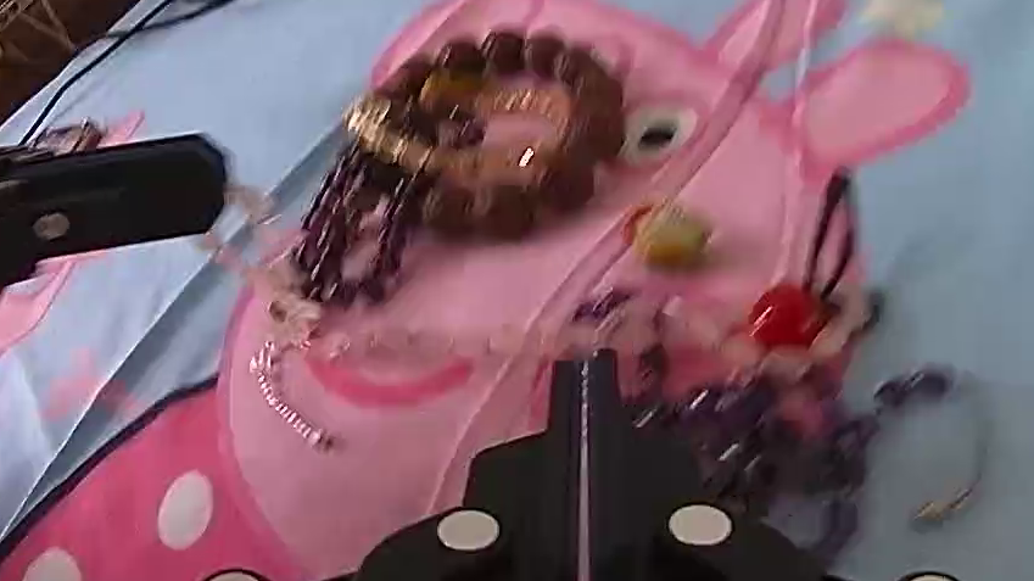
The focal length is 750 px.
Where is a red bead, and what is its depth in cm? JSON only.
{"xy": [778, 318], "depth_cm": 15.2}
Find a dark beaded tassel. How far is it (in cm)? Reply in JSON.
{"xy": [356, 233], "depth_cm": 21.6}
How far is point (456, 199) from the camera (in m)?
0.206
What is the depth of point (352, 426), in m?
0.178
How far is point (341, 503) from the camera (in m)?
0.164
